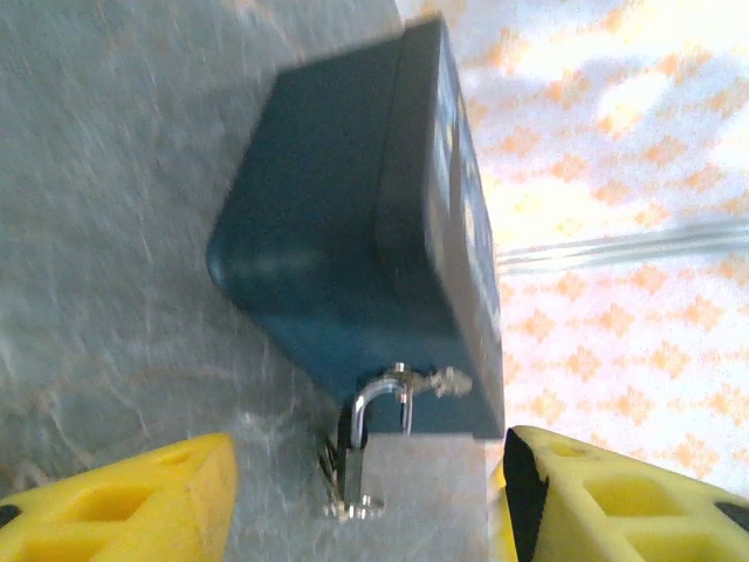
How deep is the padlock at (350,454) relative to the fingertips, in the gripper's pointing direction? 7.1 centimeters
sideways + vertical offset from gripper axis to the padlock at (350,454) left by 1.0 centimeters, down by 7.5 centimeters
